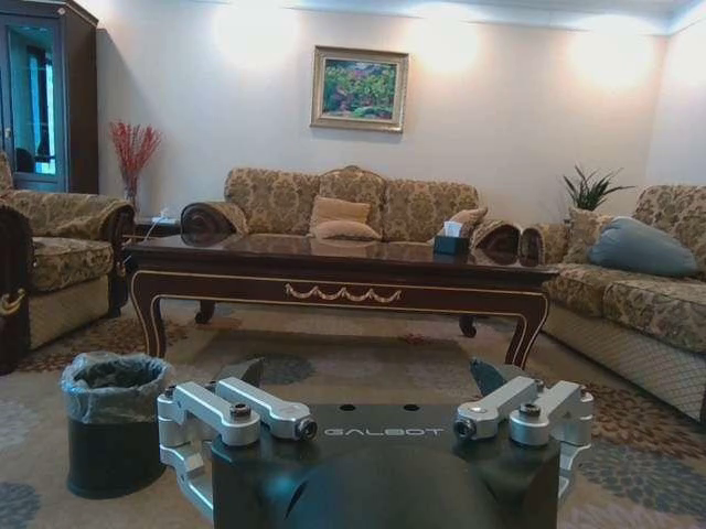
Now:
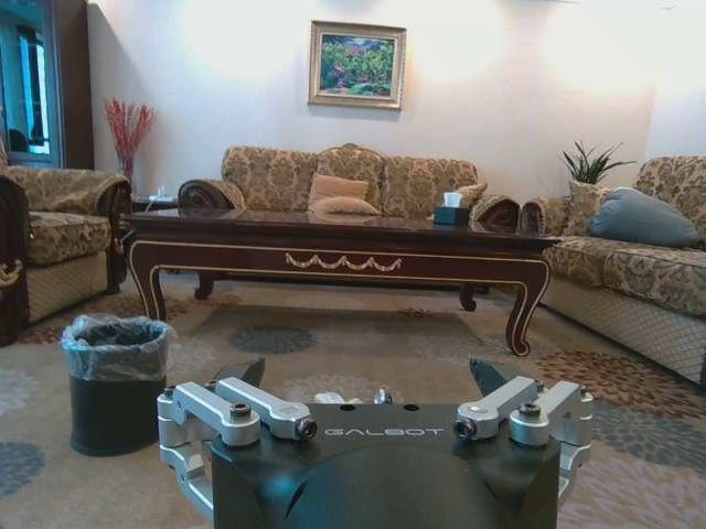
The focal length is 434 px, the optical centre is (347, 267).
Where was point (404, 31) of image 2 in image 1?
[406, 56]
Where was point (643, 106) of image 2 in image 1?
[643, 131]
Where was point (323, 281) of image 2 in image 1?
[323, 307]
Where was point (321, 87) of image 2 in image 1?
[324, 110]
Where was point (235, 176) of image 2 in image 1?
[237, 198]
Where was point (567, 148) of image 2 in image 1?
[567, 172]
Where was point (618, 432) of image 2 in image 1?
[616, 474]
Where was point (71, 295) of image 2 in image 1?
[72, 321]
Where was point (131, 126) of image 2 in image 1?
[136, 147]
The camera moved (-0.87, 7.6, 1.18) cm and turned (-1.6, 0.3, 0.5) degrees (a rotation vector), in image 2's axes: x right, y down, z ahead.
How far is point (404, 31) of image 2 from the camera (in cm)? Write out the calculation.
Same point in image 1: (406, 56)
Lens distortion: small
Corrected for the turn = (406, 56) rotated by (1.6, -0.3, -0.5) degrees = (403, 40)
Shift in y = 40 − 31 = 9 px, too small to triangulate
Estimated depth ≈ 358.1 cm
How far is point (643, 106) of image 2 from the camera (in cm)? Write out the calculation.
Same point in image 1: (643, 131)
Lens distortion: small
Corrected for the turn = (643, 131) rotated by (1.6, -0.3, -0.5) degrees = (641, 115)
Shift in y = 115 − 106 = 9 px, too small to triangulate
Estimated depth ≈ 375.1 cm
